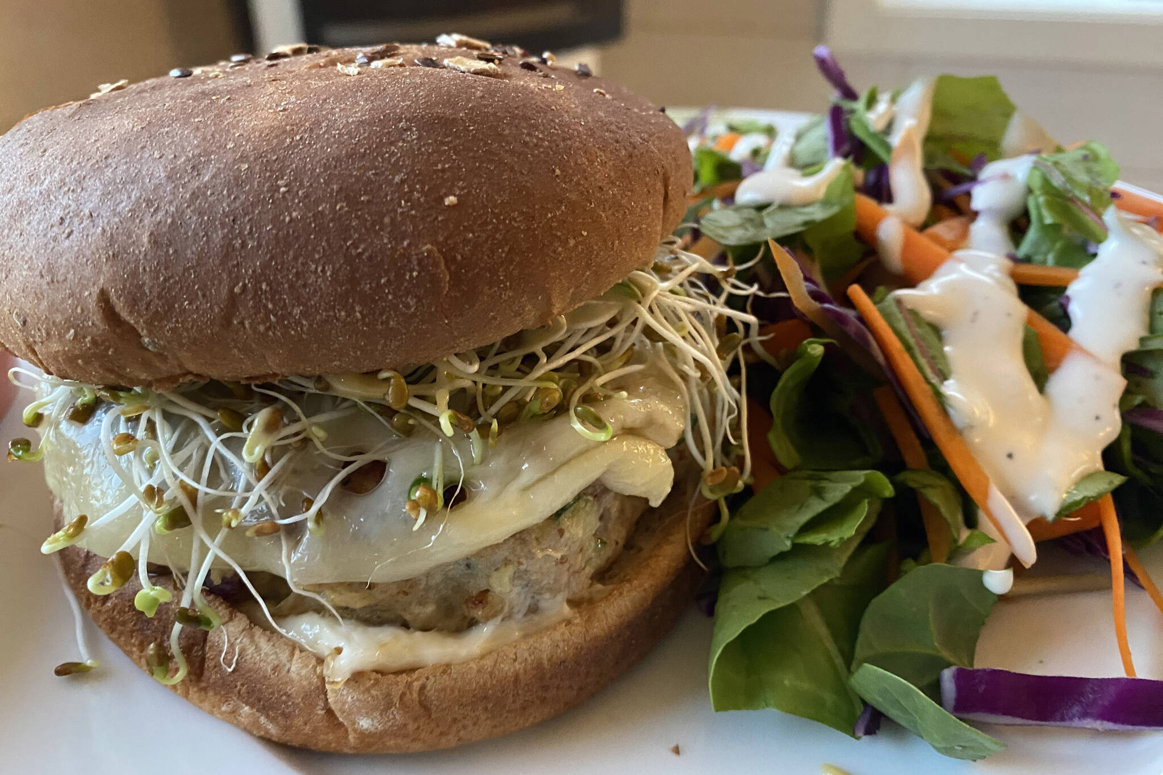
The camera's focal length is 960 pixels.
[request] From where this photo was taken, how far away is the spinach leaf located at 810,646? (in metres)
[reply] 0.165 metres.
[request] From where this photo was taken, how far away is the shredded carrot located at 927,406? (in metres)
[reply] 0.188 metres.
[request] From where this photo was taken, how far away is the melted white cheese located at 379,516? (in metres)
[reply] 0.148 metres.
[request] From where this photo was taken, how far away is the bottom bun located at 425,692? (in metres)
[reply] 0.147 metres.
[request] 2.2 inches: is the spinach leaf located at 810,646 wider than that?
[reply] Nope.
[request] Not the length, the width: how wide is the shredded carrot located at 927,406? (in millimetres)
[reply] 4 millimetres.
